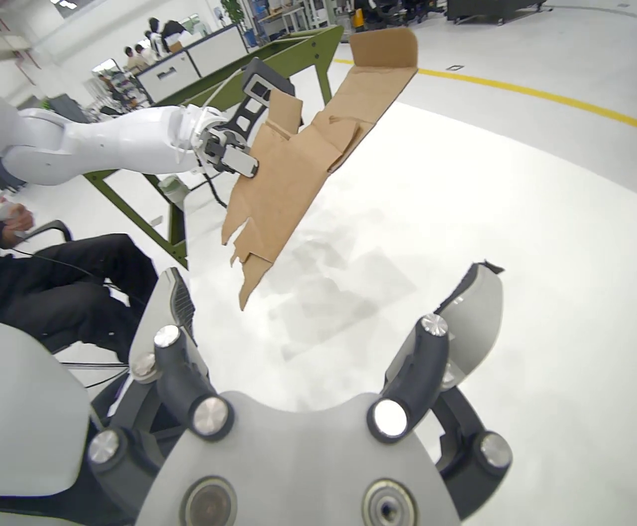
The distance between the lens and pixel <548, 134> is one hundred twenty centimetres.
Seen from the camera, pixel <333, 19> lies at a depth of three hundred ninety centimetres.
From the lens, pixel <355, 253> is about thirty-four centimetres away.
A string stretched from pixel <95, 54> to pixel <103, 162> would measure six hundred thirty-four centimetres.
From the viewpoint of this photo, pixel <103, 162> is forty-one centimetres away.
